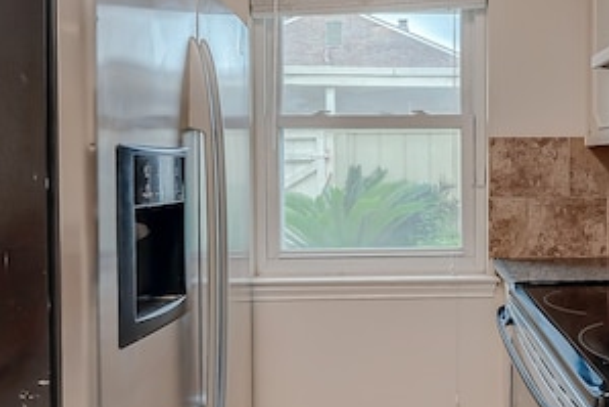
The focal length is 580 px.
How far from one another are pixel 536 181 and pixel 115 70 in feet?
4.94

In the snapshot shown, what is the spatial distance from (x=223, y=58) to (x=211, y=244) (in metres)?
0.52

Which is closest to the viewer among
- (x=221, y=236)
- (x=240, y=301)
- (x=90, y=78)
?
(x=90, y=78)

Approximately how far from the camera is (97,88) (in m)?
1.12

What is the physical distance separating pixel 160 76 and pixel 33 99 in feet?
0.83

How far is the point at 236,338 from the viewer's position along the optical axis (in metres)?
1.92

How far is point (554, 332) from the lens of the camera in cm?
119

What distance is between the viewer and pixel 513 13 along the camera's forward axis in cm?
203

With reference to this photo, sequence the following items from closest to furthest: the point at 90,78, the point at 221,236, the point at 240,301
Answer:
1. the point at 90,78
2. the point at 221,236
3. the point at 240,301

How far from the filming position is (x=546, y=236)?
80.6 inches

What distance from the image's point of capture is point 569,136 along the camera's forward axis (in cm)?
202

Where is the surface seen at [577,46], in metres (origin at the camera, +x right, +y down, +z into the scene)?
(1.02, -0.59, 2.00)

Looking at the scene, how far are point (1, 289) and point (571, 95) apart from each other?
1.82 metres

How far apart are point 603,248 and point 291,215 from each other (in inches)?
46.9

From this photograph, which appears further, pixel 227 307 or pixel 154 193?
pixel 227 307

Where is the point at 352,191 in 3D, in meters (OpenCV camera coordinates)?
(0.20, -0.05, 2.25)

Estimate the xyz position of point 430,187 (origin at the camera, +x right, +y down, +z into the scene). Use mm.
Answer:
(494, -65, 2207)

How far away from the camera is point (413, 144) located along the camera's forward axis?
2199mm

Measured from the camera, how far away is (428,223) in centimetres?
222

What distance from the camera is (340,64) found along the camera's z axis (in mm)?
2217

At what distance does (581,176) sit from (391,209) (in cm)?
73

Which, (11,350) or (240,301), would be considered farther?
(240,301)

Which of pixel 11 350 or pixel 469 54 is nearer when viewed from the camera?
pixel 11 350
